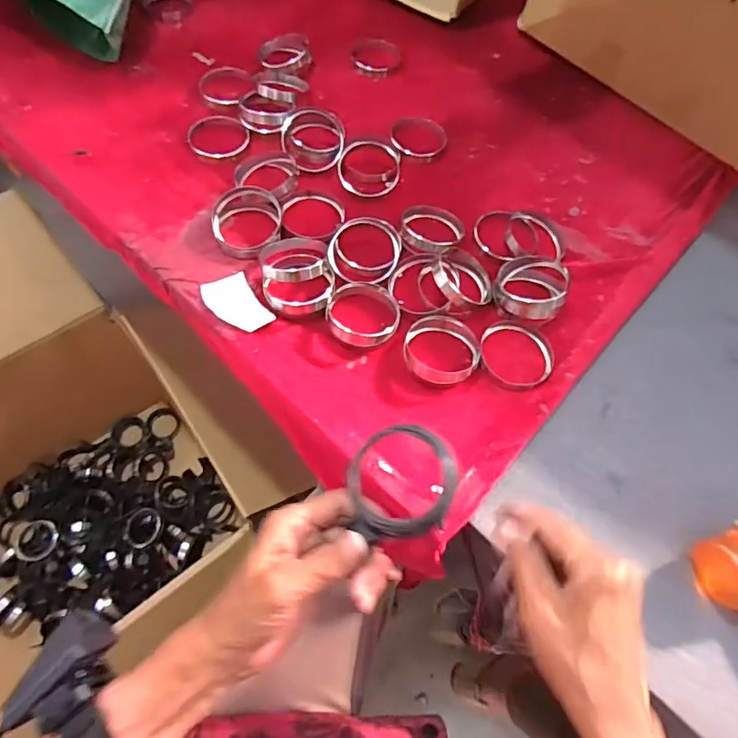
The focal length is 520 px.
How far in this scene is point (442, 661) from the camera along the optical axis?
1.028m

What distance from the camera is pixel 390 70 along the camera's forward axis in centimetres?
70.3

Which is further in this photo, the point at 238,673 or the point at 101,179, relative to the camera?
the point at 101,179

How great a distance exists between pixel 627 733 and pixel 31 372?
1.021 metres

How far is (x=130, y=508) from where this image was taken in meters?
1.055

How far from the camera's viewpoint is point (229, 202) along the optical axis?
55.6 cm

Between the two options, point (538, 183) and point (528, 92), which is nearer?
point (538, 183)

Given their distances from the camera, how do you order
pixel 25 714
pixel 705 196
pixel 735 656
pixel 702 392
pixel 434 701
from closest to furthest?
pixel 25 714
pixel 735 656
pixel 702 392
pixel 705 196
pixel 434 701

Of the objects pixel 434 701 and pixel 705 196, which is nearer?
pixel 705 196

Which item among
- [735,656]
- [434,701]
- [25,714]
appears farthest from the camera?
[434,701]

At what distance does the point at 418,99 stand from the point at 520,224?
0.259 metres

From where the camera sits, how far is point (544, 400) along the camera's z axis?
19.69 inches

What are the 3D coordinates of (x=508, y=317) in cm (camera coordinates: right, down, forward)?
(14.5, -5.5, 53.8)

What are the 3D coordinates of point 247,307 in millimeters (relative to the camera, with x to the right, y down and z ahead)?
(-119, -62, 507)

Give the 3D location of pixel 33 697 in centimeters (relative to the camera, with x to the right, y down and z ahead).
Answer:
(-19.9, 19.3, 31.6)

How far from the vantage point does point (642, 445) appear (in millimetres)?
497

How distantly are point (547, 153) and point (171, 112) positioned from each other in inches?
18.77

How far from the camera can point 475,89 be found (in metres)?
0.705

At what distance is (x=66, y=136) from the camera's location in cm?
59.3

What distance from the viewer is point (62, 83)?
0.625 m

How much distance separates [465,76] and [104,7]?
1.532 feet

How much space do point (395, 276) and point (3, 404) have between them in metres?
0.813

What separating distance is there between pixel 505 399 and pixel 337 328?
0.567ft
